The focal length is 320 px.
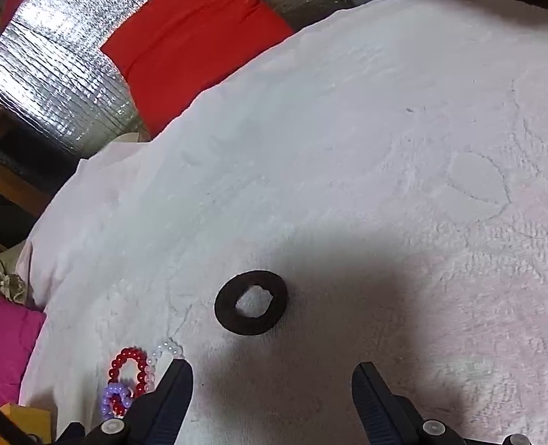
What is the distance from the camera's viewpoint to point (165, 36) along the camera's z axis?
62.2cm

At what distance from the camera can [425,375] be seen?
0.114 metres

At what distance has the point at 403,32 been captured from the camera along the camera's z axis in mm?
285

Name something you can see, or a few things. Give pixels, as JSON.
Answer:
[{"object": "red bracelet", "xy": [120, 361]}, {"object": "dark ring", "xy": [223, 306]}]

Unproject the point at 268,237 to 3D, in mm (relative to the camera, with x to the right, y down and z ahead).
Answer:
(-4, 10, 217)

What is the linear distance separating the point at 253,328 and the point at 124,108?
0.938m

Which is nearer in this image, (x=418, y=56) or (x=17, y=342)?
(x=418, y=56)

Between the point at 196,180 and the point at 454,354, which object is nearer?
the point at 454,354

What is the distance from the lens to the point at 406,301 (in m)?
0.140

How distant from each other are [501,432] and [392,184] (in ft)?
0.484

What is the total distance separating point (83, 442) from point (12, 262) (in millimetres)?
1010

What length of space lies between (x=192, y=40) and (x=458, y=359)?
73.1 centimetres

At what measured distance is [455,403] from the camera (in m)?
0.099

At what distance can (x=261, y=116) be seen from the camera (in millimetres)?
332

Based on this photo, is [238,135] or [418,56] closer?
[418,56]

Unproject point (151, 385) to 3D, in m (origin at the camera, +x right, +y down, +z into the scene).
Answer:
(-0.093, 0.119, 0.201)

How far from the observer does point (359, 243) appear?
0.174 m

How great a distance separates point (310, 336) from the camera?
156 mm
